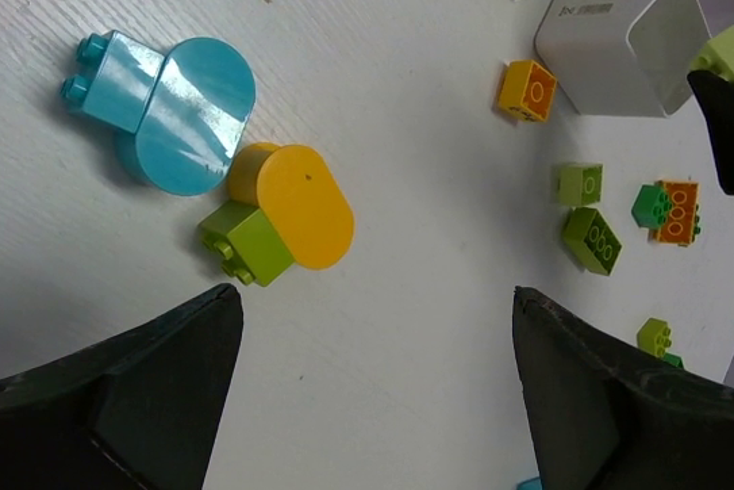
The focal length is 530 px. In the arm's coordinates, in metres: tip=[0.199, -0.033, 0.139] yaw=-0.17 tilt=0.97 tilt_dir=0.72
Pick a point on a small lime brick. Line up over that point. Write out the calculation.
Small lime brick: at (730, 56)
Going straight down, the gripper lands at: (212, 242)
Gap right in the picture ≈ 0.264 m
Gap up in the picture ≈ 0.090 m
Picture right, in the arm's axes = (cos(yaw), sin(yaw)) = (cos(-0.17), sin(-0.17)) = (0.986, -0.169)
Picture up, in the arm's axes = (-sin(yaw), cos(yaw)) = (0.169, 0.986)
Move = gap right · picture right + gap up · picture up = 0.264 · (0.986, -0.169) + 0.090 · (0.169, 0.986) = (0.276, 0.044) m
New position = tip + move = (0.199, -0.033) + (0.276, 0.044) = (0.475, 0.011) m
Distance to move = √(0.276² + 0.044²) = 0.279 m
Lined up to begin with (within 0.02 m)? 0.279 ≥ 0.02, so no
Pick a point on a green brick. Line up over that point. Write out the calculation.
Green brick: at (588, 236)
Going straight down, the gripper lands at: (212, 242)
Gap right in the picture ≈ 0.311 m
Gap up in the picture ≈ -0.035 m
Picture right, in the arm's axes = (cos(yaw), sin(yaw)) = (cos(-0.17), sin(-0.17)) = (0.986, -0.169)
Picture up, in the arm's axes = (-sin(yaw), cos(yaw)) = (0.169, 0.986)
Move = gap right · picture right + gap up · picture up = 0.311 · (0.986, -0.169) + (-0.035) · (0.169, 0.986) = (0.301, -0.087) m
New position = tip + move = (0.199, -0.033) + (0.301, -0.087) = (0.500, -0.120) m
Distance to move = √(0.301² + (-0.087)²) = 0.313 m
Lined up to begin with (within 0.02 m)? 0.313 ≥ 0.02, so no
